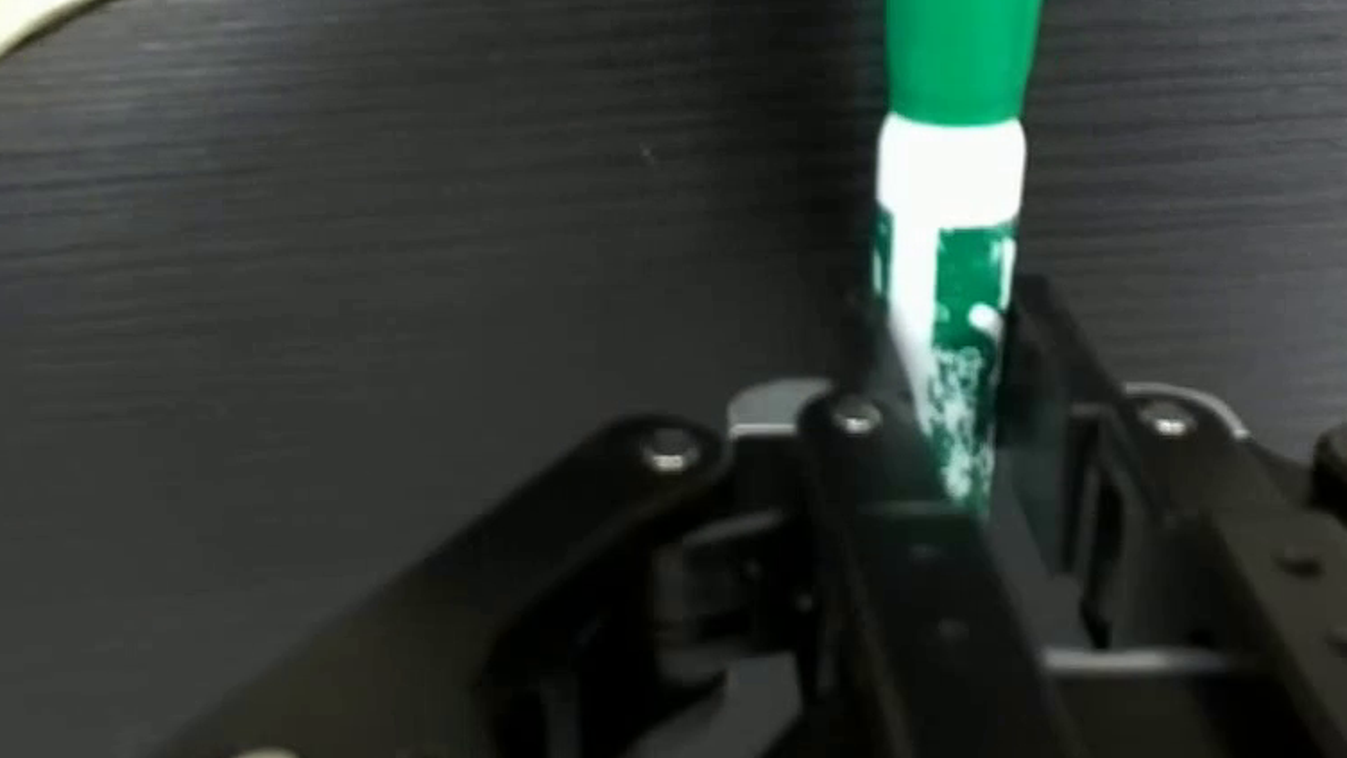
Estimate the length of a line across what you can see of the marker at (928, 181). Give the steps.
Physical size ≈ 1.6 cm
Opposite edges: (877, 175), (1021, 192)
Apparent size = √((1021 - 877)² + (192 - 175)²) = 145 px
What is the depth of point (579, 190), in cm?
18.2
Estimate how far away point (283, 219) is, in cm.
18.3
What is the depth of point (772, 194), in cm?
18.3
